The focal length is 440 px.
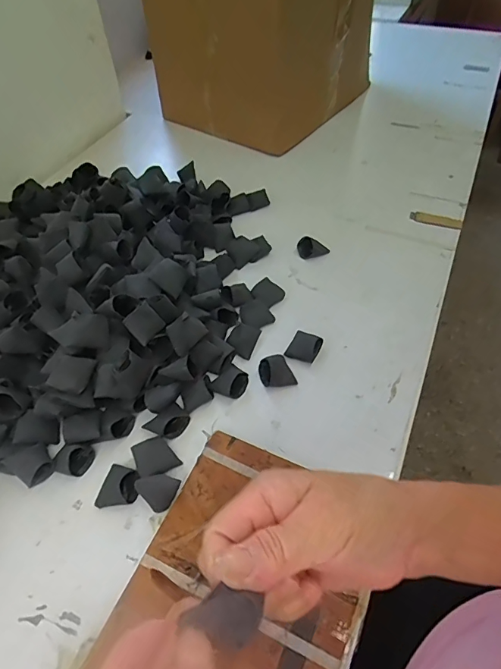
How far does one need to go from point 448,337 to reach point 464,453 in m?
0.37

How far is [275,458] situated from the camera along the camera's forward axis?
436 millimetres

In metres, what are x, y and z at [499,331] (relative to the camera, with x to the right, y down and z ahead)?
(0.788, -0.008, 1.398)

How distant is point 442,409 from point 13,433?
3.851 feet

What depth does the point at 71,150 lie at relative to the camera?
0.85 metres

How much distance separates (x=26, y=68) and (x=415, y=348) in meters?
0.78

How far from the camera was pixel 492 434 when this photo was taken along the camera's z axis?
124.1 cm

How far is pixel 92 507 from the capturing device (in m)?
0.42

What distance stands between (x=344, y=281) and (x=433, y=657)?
0.42 meters

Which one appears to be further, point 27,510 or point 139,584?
point 27,510

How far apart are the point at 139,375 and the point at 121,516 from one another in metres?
0.14

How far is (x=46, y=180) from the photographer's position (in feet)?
2.78

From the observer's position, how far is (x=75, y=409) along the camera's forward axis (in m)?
0.45

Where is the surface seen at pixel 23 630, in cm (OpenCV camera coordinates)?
(-18.6, 24.3, 36.2)

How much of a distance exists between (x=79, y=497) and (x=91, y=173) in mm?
533

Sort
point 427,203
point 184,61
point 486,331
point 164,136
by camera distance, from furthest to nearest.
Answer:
point 486,331 → point 164,136 → point 184,61 → point 427,203

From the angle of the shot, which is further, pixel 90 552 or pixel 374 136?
pixel 374 136

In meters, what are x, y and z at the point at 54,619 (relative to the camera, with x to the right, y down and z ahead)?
(-0.164, 0.237, 0.369)

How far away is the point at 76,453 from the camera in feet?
1.44

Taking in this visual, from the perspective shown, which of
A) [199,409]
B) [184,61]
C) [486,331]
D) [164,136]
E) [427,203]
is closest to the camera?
[199,409]

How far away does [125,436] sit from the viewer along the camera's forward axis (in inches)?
18.40

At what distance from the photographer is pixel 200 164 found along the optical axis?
85.8 centimetres

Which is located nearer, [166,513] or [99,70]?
[166,513]
